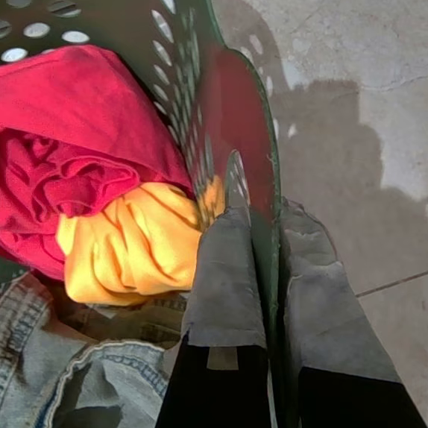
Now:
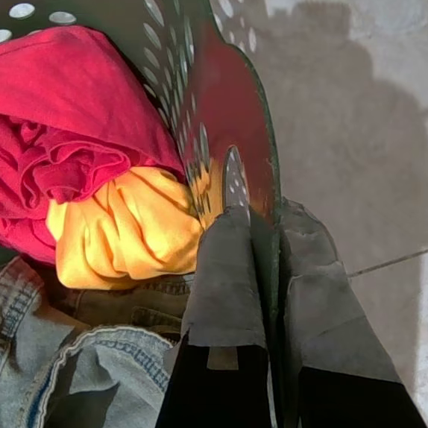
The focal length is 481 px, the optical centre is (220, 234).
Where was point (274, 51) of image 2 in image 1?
[276, 105]
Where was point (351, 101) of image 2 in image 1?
[343, 145]
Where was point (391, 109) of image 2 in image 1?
[378, 153]
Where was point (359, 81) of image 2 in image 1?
[350, 129]
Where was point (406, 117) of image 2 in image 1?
[391, 159]
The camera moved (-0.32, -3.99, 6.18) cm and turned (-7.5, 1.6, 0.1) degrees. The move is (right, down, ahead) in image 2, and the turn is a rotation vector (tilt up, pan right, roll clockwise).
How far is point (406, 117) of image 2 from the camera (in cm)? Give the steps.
In image 1: (391, 159)
Lens distortion: small
With the camera's turn undone = (391, 159) rotated by (7.5, -1.6, -0.1) degrees = (381, 94)
Shift in x = 381 - 406 = -25 px
Pixels from centre = 381 - 220 = 161 px
Depth = (focal length · move right - pixels from centre · move ahead) / shift = (481 · (-0.32) - 161 · 6.18) / (-25) = (-153.92 - 994.98) / (-25) = -1148.9 / (-25) = 46.0 cm
